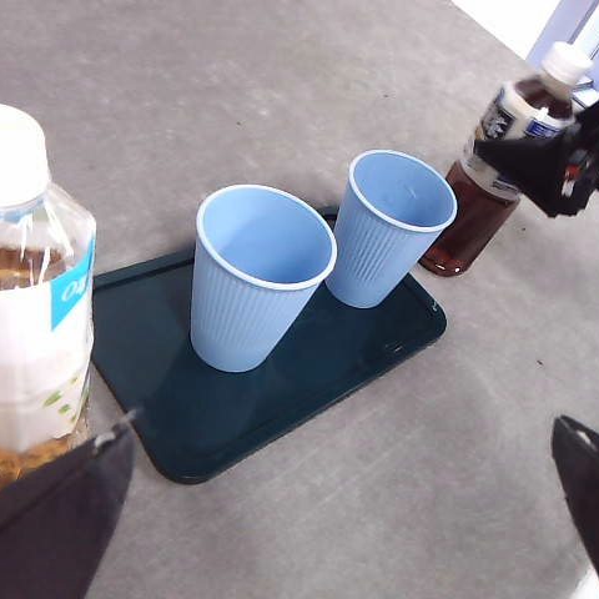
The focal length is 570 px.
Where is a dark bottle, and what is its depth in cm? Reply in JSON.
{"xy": [530, 106], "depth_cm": 40.6}
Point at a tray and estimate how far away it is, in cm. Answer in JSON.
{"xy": [204, 417], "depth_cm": 36.3}
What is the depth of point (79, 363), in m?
0.242
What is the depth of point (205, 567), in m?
0.313
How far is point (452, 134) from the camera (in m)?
0.717
